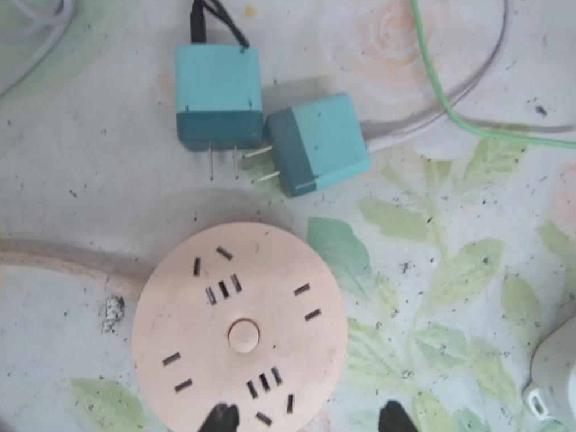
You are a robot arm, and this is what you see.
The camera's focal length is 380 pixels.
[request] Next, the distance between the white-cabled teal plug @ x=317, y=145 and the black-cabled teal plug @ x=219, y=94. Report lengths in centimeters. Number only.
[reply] 5.2
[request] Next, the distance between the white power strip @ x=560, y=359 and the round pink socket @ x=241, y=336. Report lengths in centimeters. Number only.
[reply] 18.2
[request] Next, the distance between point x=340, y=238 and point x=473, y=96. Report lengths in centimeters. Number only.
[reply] 11.7
